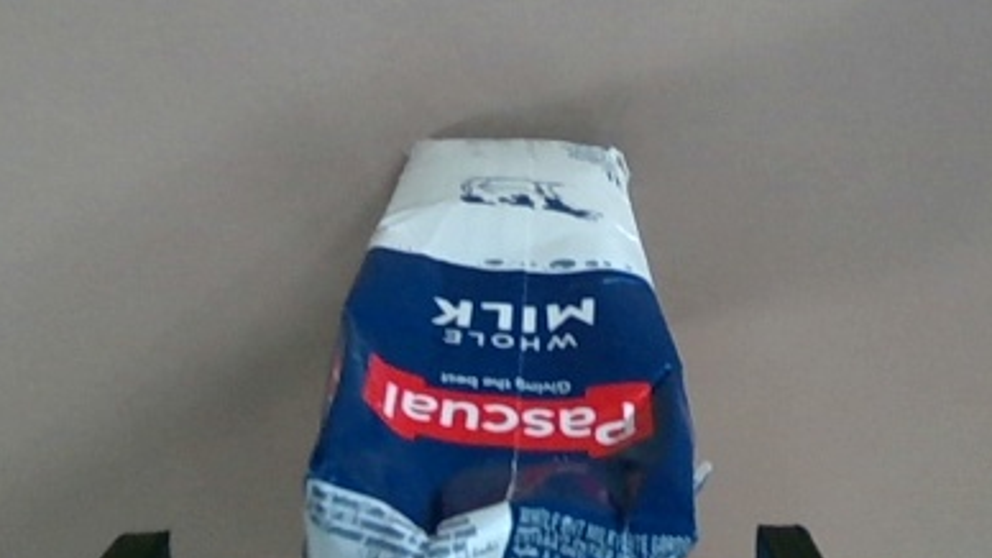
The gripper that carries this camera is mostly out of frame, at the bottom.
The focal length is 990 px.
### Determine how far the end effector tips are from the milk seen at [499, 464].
approximately 1.5 cm

